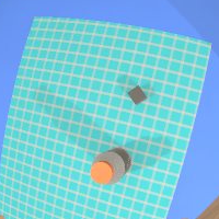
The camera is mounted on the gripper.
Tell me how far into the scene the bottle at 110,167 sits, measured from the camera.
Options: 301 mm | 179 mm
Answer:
301 mm
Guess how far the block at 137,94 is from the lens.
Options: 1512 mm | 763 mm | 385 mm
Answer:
385 mm
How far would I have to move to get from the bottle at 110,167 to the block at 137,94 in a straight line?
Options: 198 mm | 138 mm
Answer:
138 mm
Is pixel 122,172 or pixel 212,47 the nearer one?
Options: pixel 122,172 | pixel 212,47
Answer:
pixel 122,172
